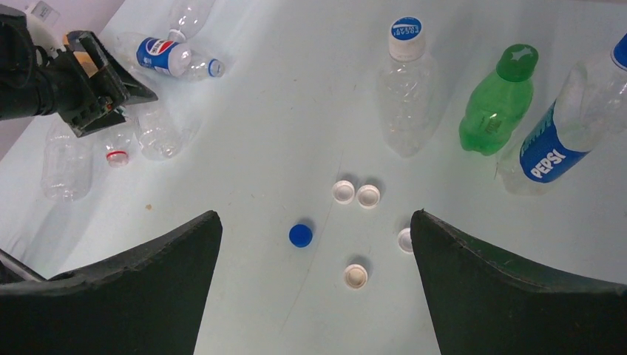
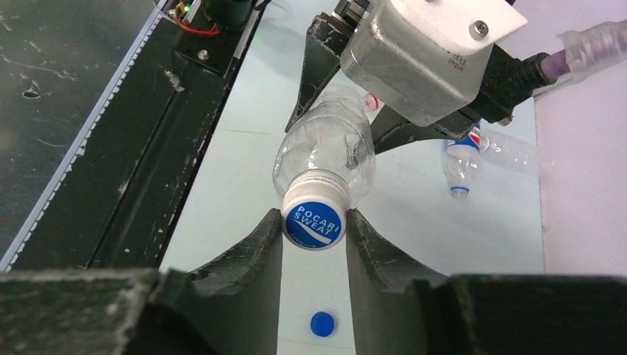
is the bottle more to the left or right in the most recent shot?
right
